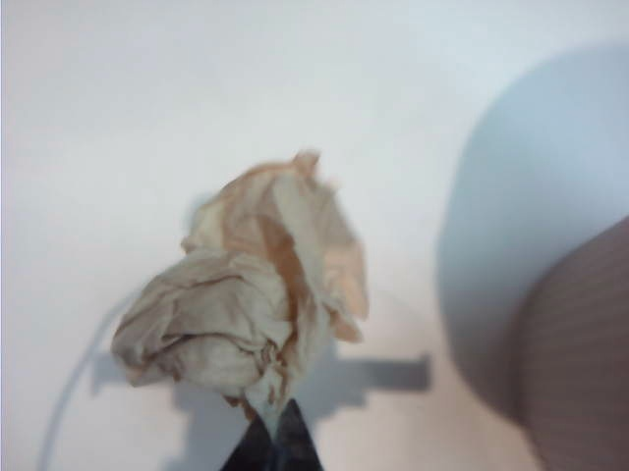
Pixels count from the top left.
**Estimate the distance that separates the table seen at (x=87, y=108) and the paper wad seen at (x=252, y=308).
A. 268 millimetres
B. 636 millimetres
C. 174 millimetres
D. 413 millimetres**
A. 268 millimetres

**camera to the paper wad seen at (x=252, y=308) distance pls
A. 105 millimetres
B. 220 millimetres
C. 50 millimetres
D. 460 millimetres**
A. 105 millimetres

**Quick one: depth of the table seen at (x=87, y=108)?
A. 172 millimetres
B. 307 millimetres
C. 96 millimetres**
B. 307 millimetres

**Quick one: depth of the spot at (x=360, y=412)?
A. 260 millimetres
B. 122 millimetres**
A. 260 millimetres

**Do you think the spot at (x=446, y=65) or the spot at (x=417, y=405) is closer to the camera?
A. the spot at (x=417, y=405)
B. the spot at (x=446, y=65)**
A. the spot at (x=417, y=405)

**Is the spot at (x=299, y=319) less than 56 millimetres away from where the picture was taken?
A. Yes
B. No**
B. No

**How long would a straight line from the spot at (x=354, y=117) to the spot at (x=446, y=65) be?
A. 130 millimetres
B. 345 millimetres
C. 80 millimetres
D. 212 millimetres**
C. 80 millimetres

